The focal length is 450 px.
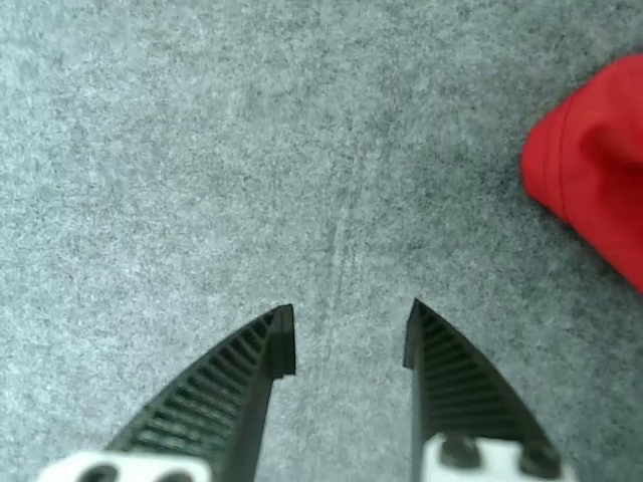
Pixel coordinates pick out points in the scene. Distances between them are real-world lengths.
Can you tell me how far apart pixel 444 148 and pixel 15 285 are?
0.249 meters

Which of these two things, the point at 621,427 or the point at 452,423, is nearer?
the point at 452,423

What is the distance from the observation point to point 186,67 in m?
0.240

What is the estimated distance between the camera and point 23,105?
0.254 metres

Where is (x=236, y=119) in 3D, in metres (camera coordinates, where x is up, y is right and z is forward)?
(0.064, -0.044, 0.238)

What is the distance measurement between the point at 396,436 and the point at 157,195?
17.8cm

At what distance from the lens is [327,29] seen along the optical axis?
229mm

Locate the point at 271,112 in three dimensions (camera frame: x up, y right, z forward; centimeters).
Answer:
(6.7, -2.5, 23.5)

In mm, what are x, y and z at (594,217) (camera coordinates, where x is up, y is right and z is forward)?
(11, 117, 195)

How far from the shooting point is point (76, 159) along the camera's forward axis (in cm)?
25.1

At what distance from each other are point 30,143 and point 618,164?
0.294 metres

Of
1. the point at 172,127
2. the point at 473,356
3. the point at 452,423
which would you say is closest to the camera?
the point at 452,423

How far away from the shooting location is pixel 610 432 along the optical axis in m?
0.222

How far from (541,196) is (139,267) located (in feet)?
0.683

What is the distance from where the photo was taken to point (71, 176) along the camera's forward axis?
0.828 feet

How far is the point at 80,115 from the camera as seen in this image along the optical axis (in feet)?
0.819

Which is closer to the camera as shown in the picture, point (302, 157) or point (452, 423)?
point (452, 423)

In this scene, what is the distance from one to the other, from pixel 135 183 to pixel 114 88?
0.171 ft

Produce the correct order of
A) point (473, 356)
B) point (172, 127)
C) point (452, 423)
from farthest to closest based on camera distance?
point (172, 127) > point (473, 356) > point (452, 423)

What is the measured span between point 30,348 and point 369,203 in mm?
210

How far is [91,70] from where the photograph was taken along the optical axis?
0.247 metres

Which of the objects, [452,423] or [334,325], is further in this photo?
[334,325]

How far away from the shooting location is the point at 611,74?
0.604 ft
